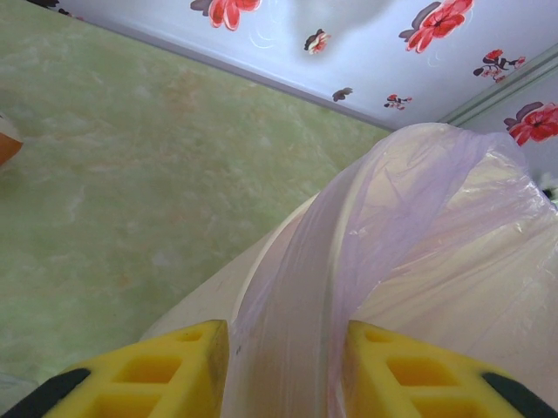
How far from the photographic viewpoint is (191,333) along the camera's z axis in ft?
0.261

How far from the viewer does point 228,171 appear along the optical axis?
464mm

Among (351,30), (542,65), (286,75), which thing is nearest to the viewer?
(351,30)

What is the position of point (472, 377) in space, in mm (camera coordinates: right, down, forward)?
(35, 30, 61)

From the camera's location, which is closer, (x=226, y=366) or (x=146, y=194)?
(x=226, y=366)

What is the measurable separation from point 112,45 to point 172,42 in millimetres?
90

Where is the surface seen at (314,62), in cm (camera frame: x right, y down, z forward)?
(6.0, -25.2, 58.6)

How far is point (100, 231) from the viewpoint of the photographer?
34.0cm

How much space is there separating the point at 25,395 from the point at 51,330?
4.8 centimetres

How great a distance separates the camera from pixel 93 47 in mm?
420

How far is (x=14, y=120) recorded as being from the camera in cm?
33.4

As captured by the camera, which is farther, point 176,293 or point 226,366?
point 176,293

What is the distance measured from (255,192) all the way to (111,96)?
0.699ft

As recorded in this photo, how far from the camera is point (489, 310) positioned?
0.227 meters

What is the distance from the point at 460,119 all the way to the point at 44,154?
0.816 metres

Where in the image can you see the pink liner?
(366, 244)

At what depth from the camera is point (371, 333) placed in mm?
80

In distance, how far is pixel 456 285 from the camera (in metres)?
0.217
